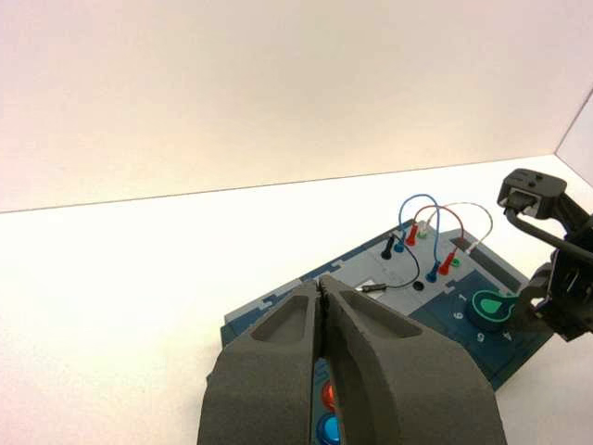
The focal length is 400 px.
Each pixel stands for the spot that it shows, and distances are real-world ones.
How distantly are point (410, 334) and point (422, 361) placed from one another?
12 millimetres

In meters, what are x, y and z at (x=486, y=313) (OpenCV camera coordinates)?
(0.210, 0.101, 0.442)

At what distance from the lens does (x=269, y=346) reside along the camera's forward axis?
0.084 m

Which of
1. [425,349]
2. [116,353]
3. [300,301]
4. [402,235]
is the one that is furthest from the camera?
[402,235]

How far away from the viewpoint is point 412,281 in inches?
19.32

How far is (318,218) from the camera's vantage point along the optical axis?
0.616 metres

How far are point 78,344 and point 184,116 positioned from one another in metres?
0.310

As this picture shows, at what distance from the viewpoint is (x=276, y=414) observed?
0.225ft

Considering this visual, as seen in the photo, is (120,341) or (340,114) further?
(340,114)

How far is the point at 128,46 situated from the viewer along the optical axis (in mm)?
461

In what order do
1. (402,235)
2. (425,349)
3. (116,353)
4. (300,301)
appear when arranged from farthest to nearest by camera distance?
(402,235) → (116,353) → (300,301) → (425,349)

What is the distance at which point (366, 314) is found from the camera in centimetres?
10.2

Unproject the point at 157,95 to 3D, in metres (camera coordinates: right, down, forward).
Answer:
(-0.177, -0.163, 0.510)

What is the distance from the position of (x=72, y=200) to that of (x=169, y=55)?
0.863ft

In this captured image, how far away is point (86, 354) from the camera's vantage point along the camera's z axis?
16.93 inches

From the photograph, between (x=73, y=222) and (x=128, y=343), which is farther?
(x=73, y=222)

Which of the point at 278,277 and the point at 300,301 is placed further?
the point at 278,277

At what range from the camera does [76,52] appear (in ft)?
1.477

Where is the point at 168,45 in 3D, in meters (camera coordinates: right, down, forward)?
(-0.152, -0.210, 0.473)

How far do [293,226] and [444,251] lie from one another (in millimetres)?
213

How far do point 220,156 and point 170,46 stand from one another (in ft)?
0.556

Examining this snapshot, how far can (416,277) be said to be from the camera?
49.5 cm

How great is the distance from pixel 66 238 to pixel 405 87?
53.4cm
